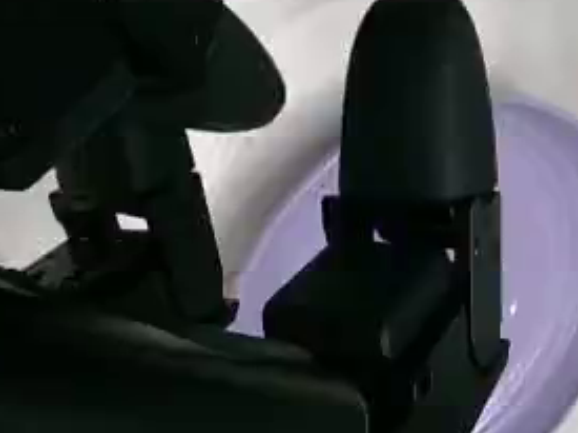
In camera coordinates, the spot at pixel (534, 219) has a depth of 366 millimetres.
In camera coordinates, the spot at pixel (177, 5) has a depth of 107 millimetres.
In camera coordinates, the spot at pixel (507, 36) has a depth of 331 millimetres.
